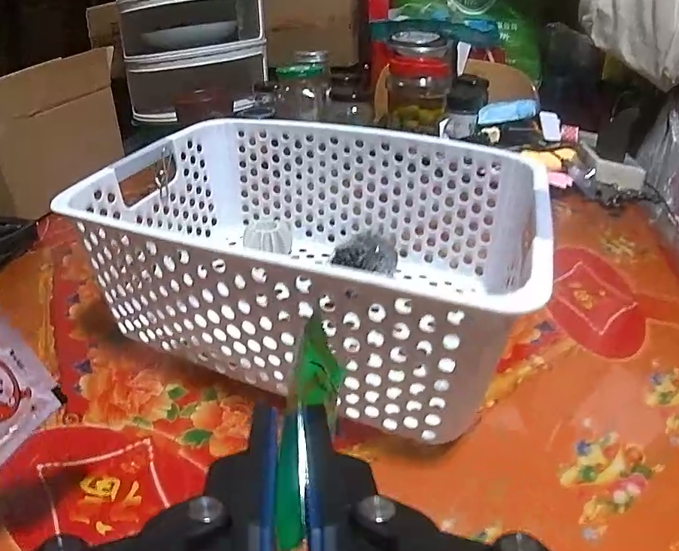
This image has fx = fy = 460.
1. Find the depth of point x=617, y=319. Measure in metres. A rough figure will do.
0.38 metres
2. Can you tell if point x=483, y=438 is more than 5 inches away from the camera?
yep
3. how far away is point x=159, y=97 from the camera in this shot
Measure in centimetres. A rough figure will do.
68 centimetres
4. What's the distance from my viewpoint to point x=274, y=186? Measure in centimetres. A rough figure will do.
44 centimetres
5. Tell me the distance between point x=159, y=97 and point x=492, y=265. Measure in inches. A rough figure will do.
23 inches
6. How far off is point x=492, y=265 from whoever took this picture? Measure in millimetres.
387 millimetres
